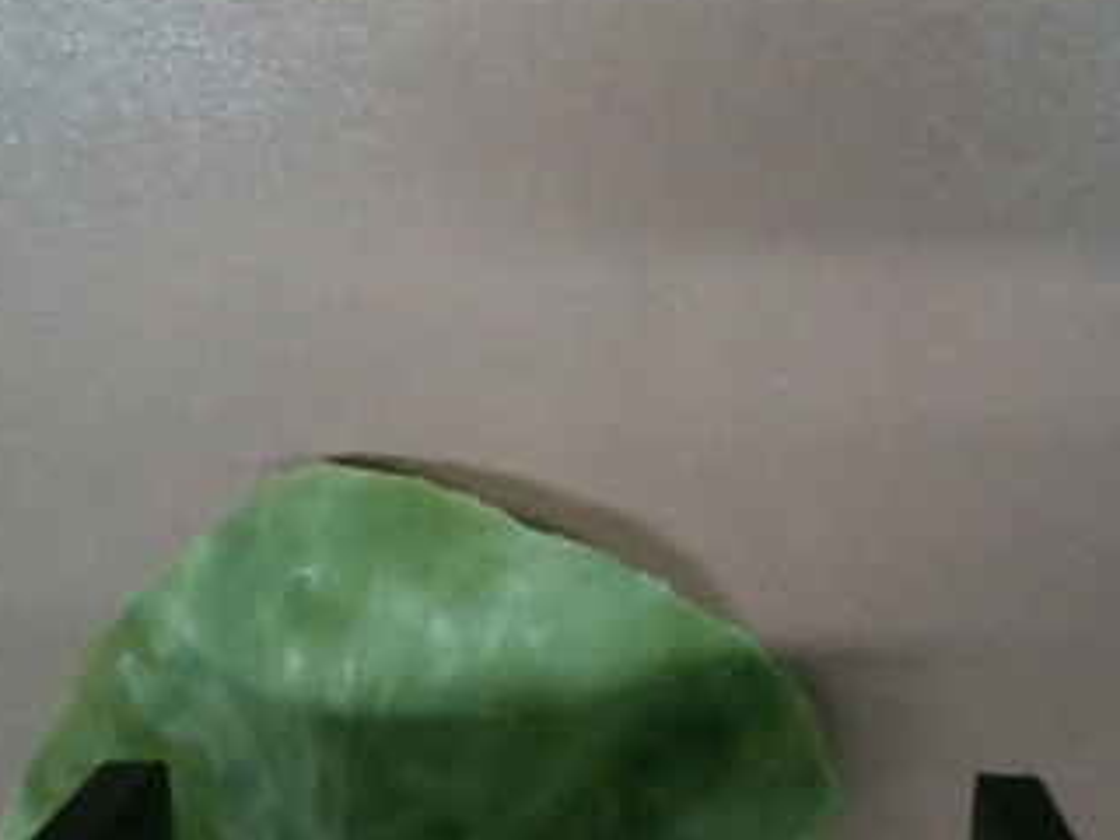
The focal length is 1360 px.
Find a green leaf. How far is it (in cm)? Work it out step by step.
Position in the image: (502, 799)
Endpoints: (8, 808), (827, 808)
Size in pixels = 827 − 8 = 819 px
Physical size ≈ 10.4 cm
Distance from the camera = focal length × physical size ÷ size in pixels = 1360 × 10.4 ÷ 819 = 17.3 cm
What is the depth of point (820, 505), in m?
0.17
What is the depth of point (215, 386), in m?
0.17
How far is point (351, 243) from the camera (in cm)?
16.2
